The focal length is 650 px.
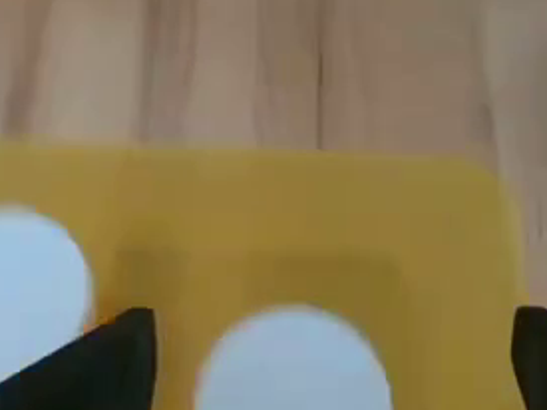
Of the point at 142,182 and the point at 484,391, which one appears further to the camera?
the point at 142,182

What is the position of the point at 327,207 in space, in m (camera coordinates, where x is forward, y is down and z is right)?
(0.236, 0.001, 0.020)

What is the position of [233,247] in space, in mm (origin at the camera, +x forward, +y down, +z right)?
(229, 15, -14)

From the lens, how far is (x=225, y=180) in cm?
23.9

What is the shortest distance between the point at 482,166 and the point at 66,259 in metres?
0.159

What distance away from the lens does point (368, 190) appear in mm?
239

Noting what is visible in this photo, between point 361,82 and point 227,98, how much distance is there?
5.3 centimetres

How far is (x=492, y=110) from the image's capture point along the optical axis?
25.4 centimetres

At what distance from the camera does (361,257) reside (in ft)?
0.749

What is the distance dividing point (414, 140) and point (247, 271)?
8.2 cm

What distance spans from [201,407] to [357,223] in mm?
108

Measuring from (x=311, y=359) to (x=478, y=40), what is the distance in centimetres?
17.4

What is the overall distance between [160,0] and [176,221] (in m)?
0.098

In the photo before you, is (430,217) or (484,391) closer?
(484,391)

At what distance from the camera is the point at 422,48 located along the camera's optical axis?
264 millimetres

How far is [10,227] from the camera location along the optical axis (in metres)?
0.158

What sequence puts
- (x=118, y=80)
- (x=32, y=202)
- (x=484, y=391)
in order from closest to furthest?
(x=484, y=391) < (x=32, y=202) < (x=118, y=80)

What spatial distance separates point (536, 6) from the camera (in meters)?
0.274

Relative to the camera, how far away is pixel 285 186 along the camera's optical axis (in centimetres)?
23.8

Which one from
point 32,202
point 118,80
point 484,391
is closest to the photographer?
point 484,391

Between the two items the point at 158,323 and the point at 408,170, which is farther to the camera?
the point at 408,170

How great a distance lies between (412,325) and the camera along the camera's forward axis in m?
0.220

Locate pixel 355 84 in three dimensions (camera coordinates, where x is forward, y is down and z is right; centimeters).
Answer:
(25.6, -4.7, 3.2)
